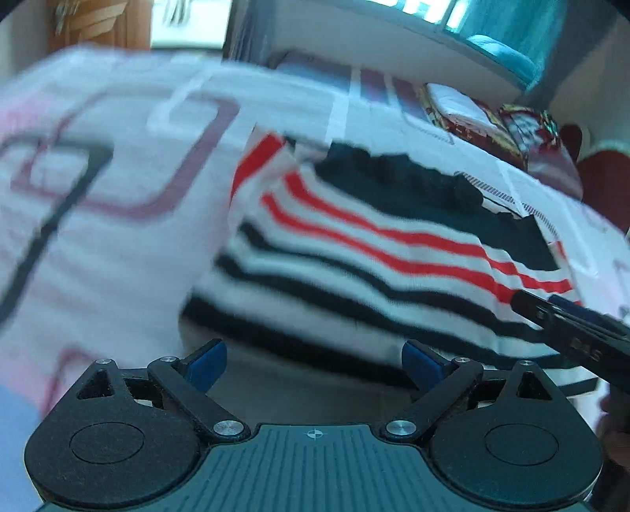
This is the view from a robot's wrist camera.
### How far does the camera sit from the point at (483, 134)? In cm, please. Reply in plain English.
The camera sees the point at (483, 134) at a depth of 110.1 centimeters.

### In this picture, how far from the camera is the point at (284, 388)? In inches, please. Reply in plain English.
From the viewpoint of this photo, the point at (284, 388) is 6.8 inches away.

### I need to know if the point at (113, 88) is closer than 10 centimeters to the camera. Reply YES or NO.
NO

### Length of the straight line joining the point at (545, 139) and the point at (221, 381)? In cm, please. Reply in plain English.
The Euclidean distance from the point at (545, 139) to the point at (221, 381) measures 177.7 centimeters.

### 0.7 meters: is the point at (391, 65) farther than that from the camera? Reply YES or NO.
YES

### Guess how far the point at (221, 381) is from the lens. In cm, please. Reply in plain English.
The camera sees the point at (221, 381) at a depth of 16.4 centimeters.

